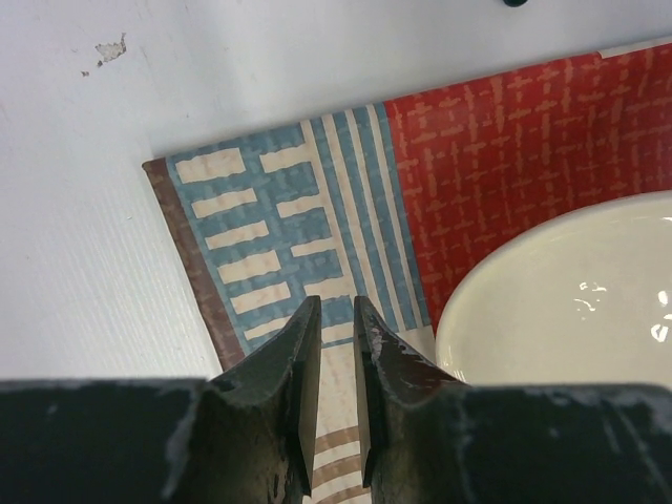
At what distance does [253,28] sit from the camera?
0.190m

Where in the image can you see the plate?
(567, 309)

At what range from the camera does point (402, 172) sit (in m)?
0.209

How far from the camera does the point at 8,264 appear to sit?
219 millimetres

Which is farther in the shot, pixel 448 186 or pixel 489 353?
pixel 448 186

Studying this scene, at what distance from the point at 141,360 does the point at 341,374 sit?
119 mm

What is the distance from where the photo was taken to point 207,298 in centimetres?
22.6

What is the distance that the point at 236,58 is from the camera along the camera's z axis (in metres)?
0.194

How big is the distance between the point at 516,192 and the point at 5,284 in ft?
0.924

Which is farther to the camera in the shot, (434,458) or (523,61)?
(523,61)

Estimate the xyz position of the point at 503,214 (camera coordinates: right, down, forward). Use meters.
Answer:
(0.088, -0.020, 0.222)

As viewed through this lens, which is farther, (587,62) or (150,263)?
(150,263)

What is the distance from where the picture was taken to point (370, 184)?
211 millimetres

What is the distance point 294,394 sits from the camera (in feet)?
0.230

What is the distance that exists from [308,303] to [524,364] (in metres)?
0.120

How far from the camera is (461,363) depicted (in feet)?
0.558

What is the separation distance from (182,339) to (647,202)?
0.784 ft

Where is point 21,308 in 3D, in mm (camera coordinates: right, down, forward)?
(-180, 32, 227)
